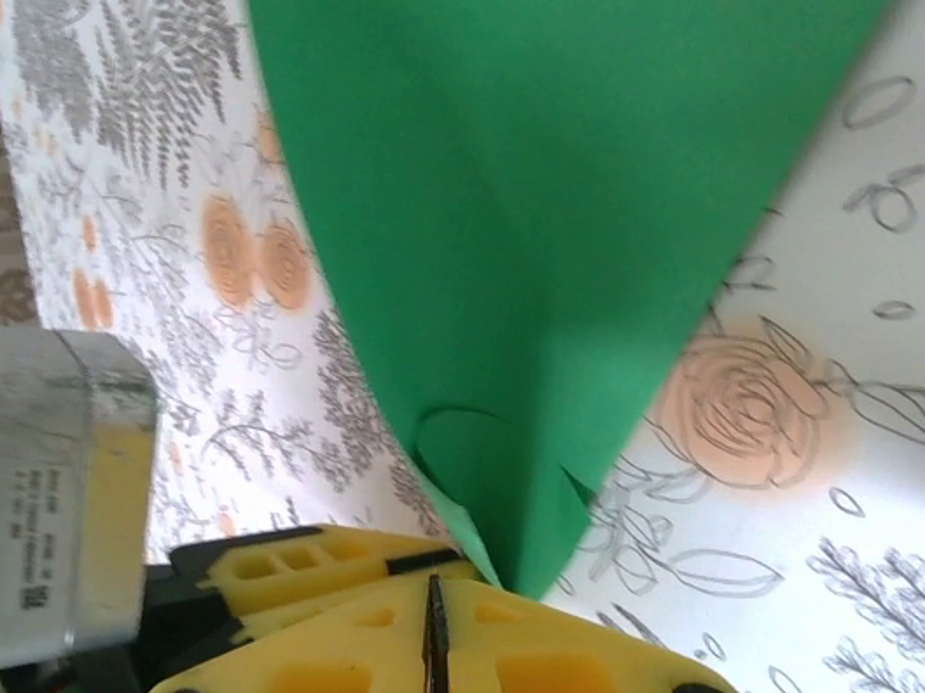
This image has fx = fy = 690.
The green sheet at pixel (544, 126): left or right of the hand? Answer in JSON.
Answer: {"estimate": "right"}
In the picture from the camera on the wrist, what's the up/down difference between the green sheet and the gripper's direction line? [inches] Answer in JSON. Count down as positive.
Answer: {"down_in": -2.2}
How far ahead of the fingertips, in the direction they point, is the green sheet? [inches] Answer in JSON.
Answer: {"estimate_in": 2.4}
